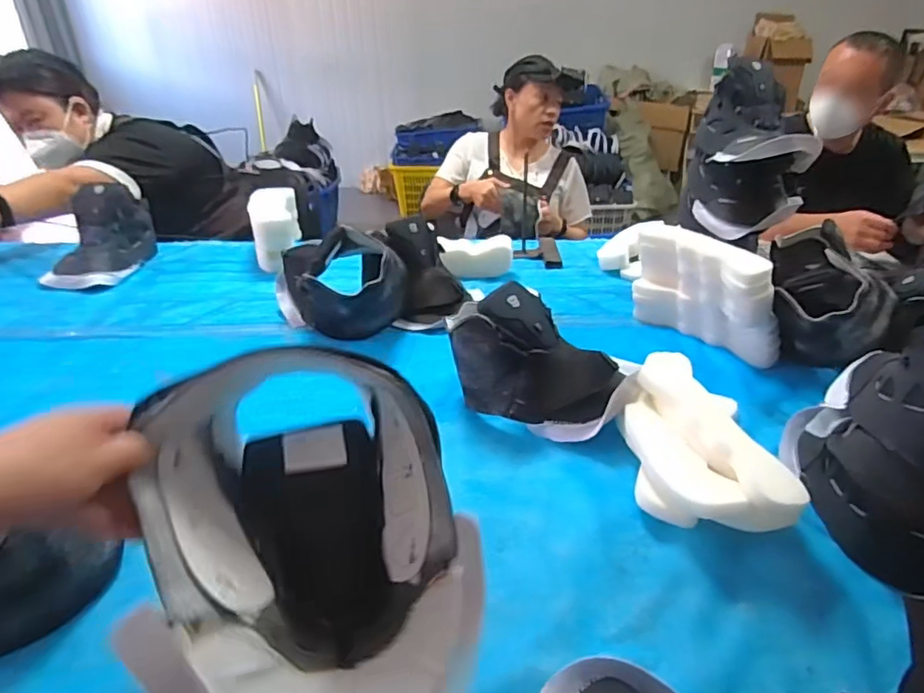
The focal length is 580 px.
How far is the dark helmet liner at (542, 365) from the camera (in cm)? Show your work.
Edges: (454, 316), (605, 425)
Actual size ~ 25.8 cm
Size in pixels = sqrt((605 - 454)**2 + (425 - 316)**2) = 186 px
Distance from the camera = focal length * actual size / size in pixels = 580 * 25.8 / 186 = 80.5 cm
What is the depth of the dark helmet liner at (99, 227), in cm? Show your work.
Edges: (40, 286), (144, 204)
Actual size ~ 27.3 cm
Size in pixels = sqrt((144 - 40)**2 + (286 - 204)**2) = 132 px
Distance from the camera = focal length * actual size / size in pixels = 580 * 27.3 / 132 = 120.0 cm
